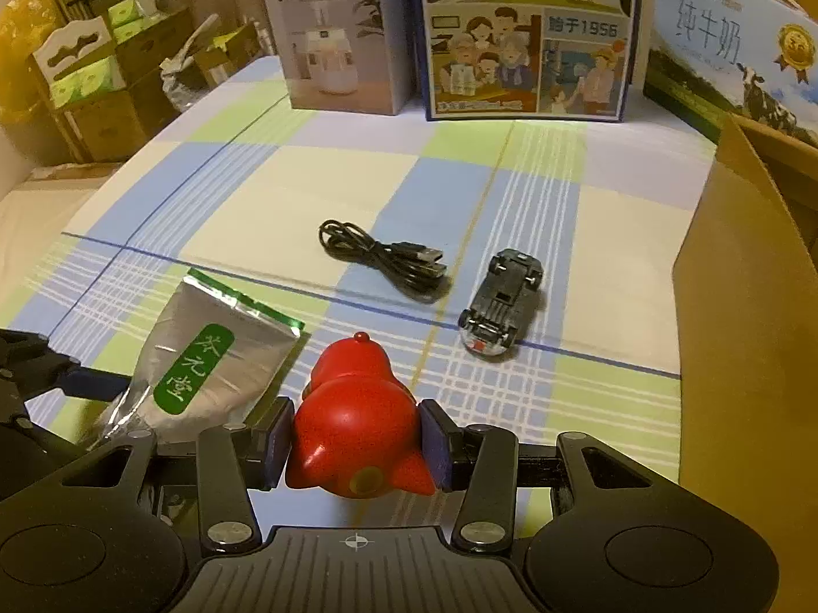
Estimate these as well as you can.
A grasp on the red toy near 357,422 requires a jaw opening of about 0.037 meters.
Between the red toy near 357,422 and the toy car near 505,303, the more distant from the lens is the toy car.
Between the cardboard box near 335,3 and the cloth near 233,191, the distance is 0.210 meters.
